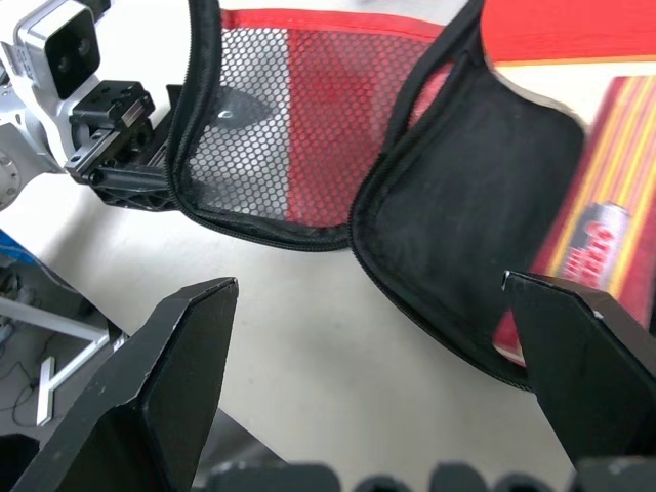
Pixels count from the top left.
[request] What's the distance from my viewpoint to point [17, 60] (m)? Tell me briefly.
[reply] 0.210 m or so.
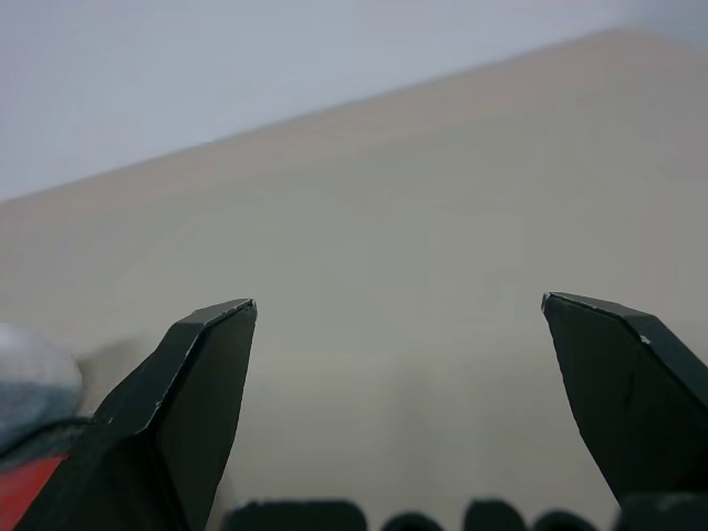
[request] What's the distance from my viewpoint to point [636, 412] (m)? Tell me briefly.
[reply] 0.071 m or so.
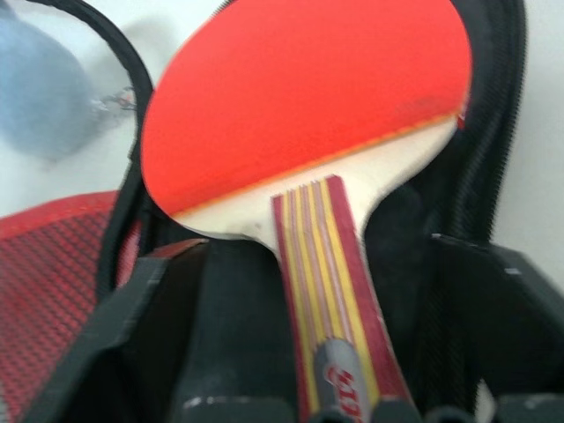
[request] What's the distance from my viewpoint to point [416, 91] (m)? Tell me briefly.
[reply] 0.118 m or so.
